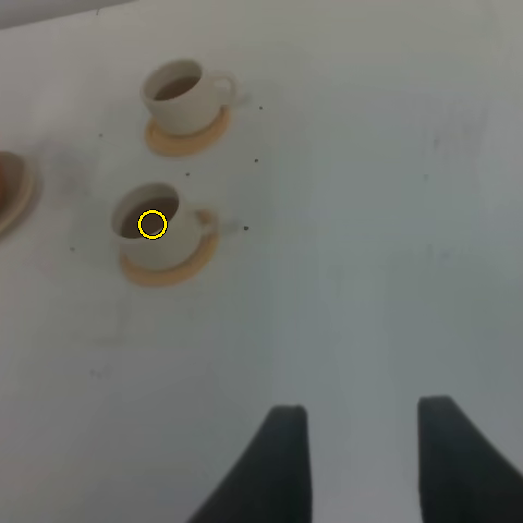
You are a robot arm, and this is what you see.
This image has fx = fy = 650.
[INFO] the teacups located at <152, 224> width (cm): 7
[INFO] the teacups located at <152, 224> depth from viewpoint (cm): 50
